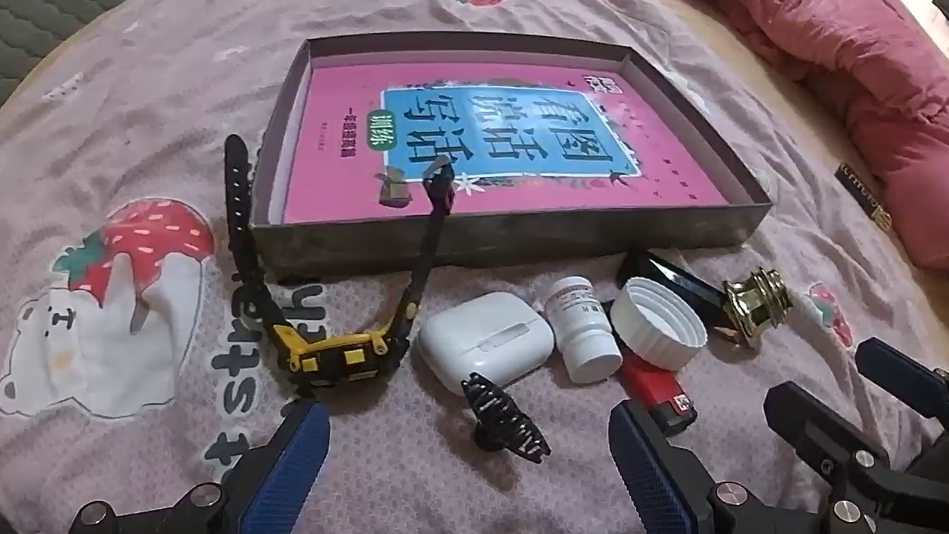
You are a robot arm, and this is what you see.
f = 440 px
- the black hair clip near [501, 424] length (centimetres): 3.9
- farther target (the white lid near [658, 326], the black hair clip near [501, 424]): white lid
